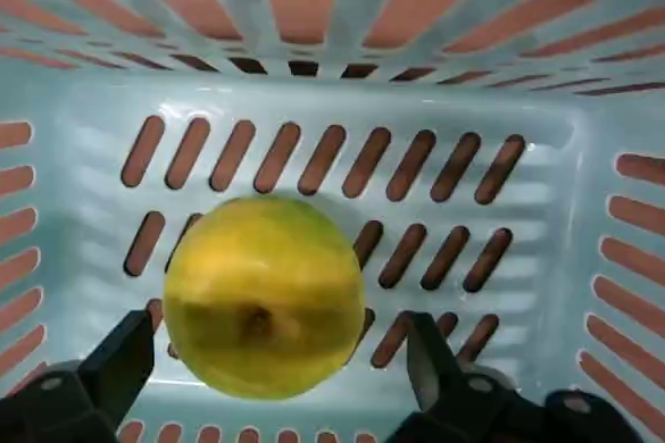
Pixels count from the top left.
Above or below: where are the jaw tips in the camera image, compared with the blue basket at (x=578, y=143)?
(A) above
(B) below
B
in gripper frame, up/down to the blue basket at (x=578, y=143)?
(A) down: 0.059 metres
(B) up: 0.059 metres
B
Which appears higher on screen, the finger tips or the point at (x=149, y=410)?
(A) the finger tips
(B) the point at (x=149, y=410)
A
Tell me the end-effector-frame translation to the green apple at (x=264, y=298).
left: 0.007 metres, then up: 0.007 metres, then forward: 0.003 metres
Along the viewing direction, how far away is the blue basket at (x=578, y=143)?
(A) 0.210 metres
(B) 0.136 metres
A
